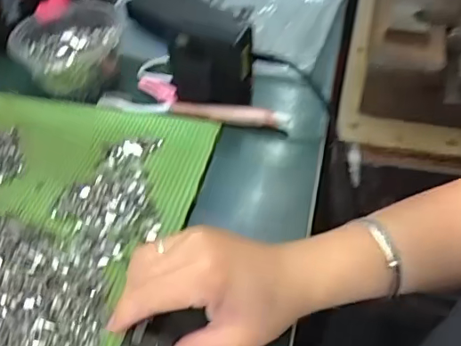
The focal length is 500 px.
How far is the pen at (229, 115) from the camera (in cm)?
46.5
